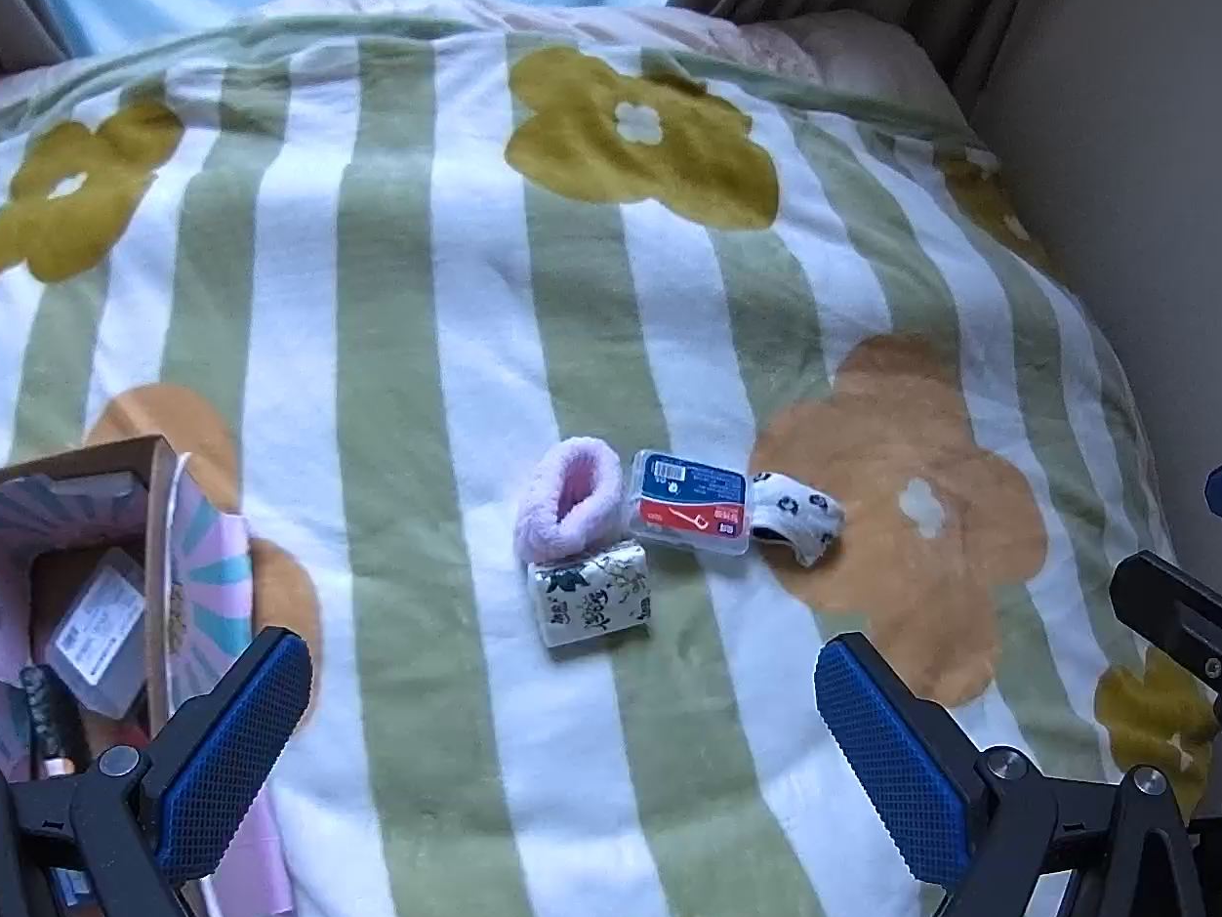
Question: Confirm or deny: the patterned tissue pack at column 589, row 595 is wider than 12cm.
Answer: no

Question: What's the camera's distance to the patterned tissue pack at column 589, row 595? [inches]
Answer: 12.4

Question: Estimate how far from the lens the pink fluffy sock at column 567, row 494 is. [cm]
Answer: 32.8

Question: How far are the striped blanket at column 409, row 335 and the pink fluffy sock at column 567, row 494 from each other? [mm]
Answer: 161

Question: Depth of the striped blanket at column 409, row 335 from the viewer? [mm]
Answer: 390

